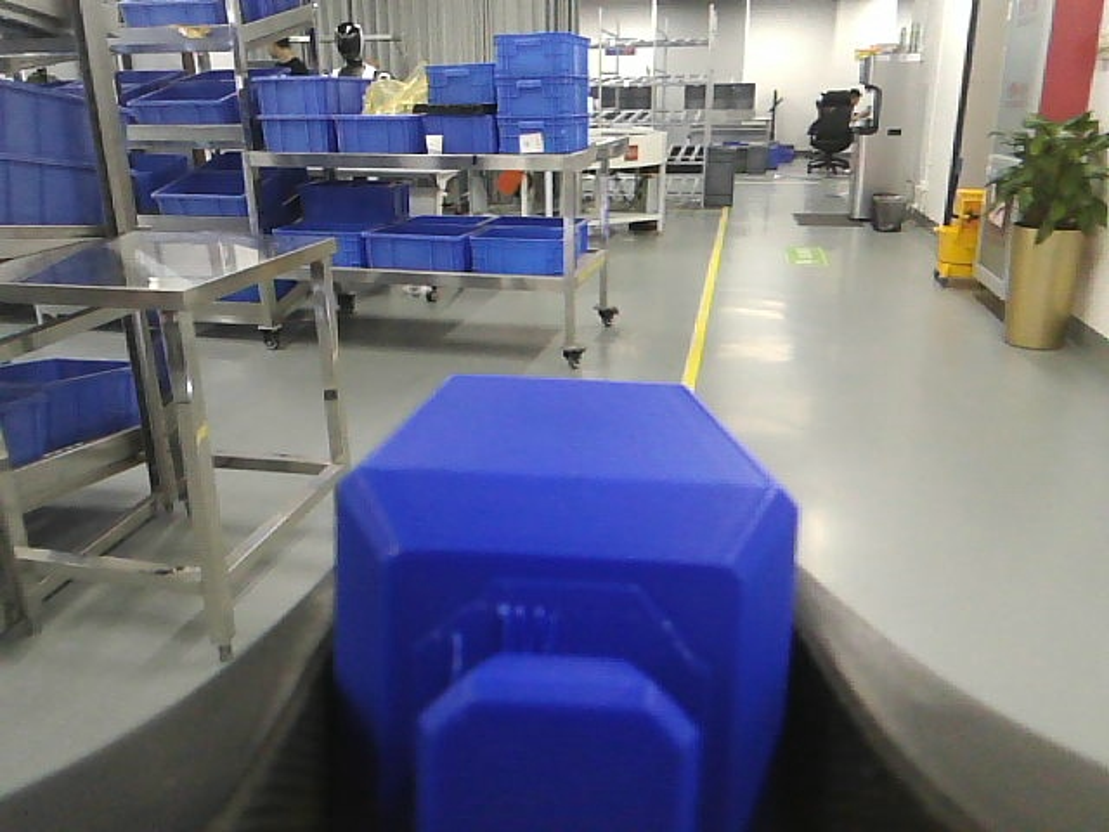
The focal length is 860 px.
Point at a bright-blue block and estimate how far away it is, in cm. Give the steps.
Position in the image: (538, 515)
Endpoints: (337, 601), (790, 606)
Apparent size = √((790 − 337)² + (606 − 601)²) = 453 px
Physical size ≈ 4.7 cm
Depth = focal length × physical size ÷ apparent size = 860 × 4.7 ÷ 453 = 8.9 cm
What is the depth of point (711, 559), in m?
0.076
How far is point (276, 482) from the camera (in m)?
2.543
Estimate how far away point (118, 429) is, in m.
2.294
